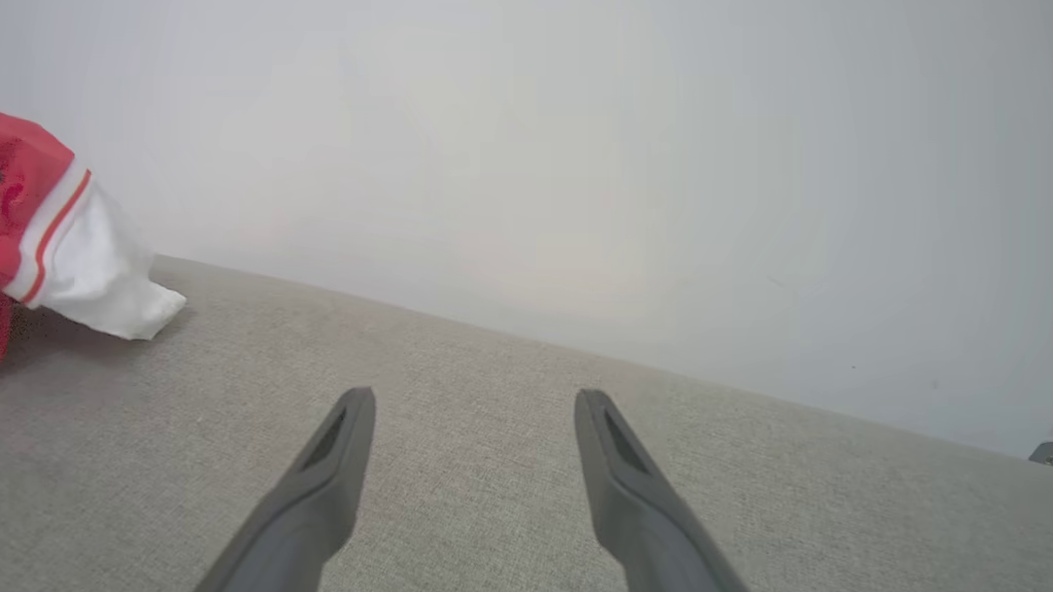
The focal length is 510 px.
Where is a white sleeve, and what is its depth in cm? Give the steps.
Position in the image: (101, 292)
Edge pixels: (57, 240), (182, 306)
Size in the image = √((182 − 57)² + (306 − 240)²) = 141 px
Physical size ≈ 9.0 cm
Distance = focal length × physical size / size in the image = 510 × 9.0 / 141 = 32.6 cm
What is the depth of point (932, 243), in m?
0.366
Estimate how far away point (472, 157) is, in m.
0.472
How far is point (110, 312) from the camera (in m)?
0.316
